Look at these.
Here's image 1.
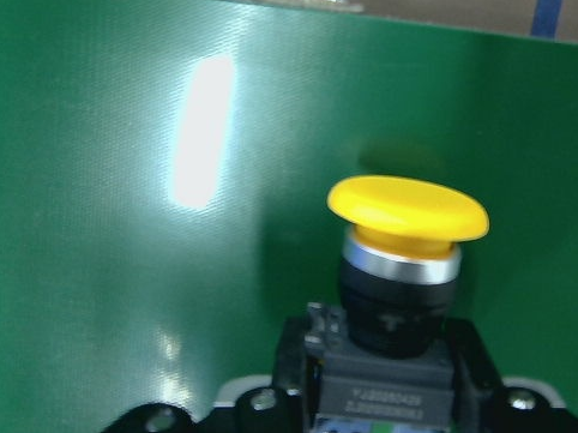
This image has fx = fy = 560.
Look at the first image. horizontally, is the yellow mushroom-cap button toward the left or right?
right

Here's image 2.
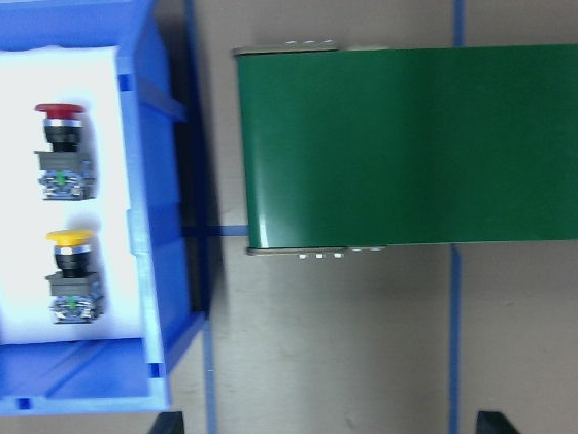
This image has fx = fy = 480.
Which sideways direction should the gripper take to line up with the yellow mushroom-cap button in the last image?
left

